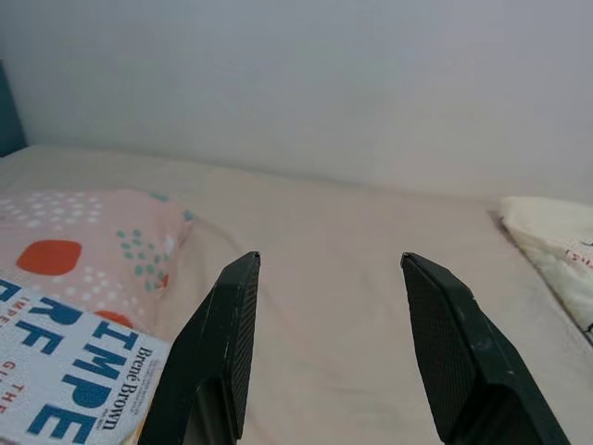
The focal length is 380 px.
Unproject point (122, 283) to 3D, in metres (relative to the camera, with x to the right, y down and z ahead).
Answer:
(-0.204, 0.077, 0.437)

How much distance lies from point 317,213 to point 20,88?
0.750 m

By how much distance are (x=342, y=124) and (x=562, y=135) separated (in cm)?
51.9

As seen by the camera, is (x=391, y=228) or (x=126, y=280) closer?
(x=126, y=280)

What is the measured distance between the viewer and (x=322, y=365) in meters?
0.520

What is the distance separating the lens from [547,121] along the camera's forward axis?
872 mm

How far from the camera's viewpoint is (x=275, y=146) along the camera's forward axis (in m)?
0.929

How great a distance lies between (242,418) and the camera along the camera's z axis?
3.22 inches

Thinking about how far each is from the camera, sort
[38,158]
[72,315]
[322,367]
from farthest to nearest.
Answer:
[38,158], [322,367], [72,315]

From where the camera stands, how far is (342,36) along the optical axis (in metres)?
0.798

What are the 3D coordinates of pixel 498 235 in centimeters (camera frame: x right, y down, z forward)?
(46.4, 4.3, 87.0)

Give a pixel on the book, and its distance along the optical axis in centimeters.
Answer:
[65,372], 31.2 centimeters

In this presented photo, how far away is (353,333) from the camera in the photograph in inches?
22.69

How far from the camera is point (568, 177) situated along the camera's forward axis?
0.943 meters

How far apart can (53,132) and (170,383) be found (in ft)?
3.503

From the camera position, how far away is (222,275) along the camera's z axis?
0.295 ft

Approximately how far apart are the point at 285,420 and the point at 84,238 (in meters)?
0.330

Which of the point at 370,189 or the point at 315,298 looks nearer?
the point at 315,298
